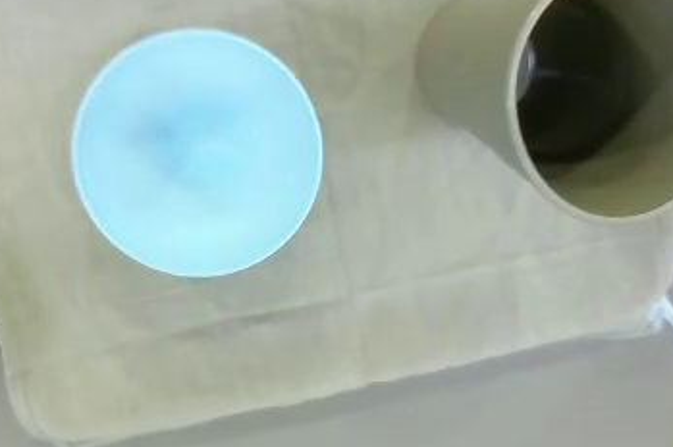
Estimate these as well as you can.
The pale blue bowl located at (195, 130) is roughly 11.4 cm across.
The segment joining the pale blue bowl located at (195, 130) and the tan brown cup located at (648, 166) has a length of 20.8 cm.
The pale blue bowl located at (195, 130) lies at roughly 33.2 cm from the camera.
